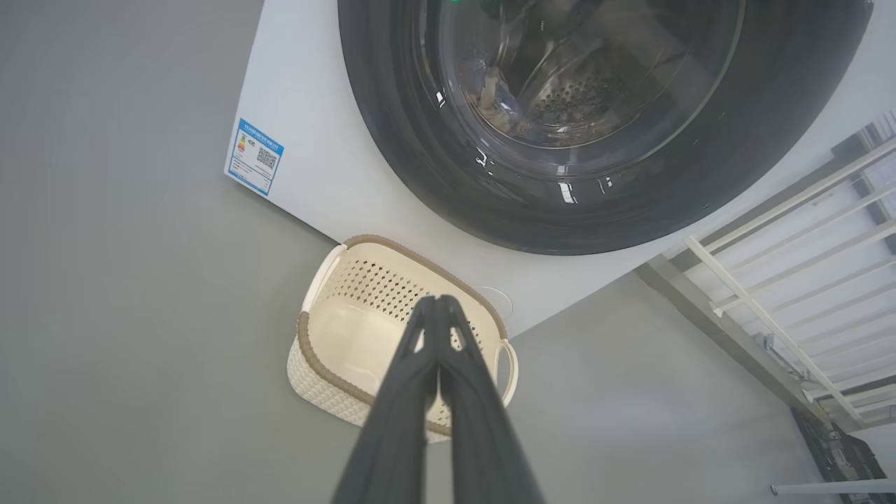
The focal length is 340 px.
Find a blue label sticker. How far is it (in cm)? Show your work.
Location: (256, 152)
Edge pixels: (233, 150), (278, 165)
Apparent size = √((278 - 233)² + (165 - 150)²) = 47 px
Actual size ≈ 6.6 cm
Depth = focal length × actual size / apparent size = 340 × 6.6 / 47 = 47.7 cm
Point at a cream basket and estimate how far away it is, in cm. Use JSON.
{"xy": [374, 277], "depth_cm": 50.1}
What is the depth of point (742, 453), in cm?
104.7
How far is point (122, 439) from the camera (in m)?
0.30
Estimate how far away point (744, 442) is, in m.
1.09
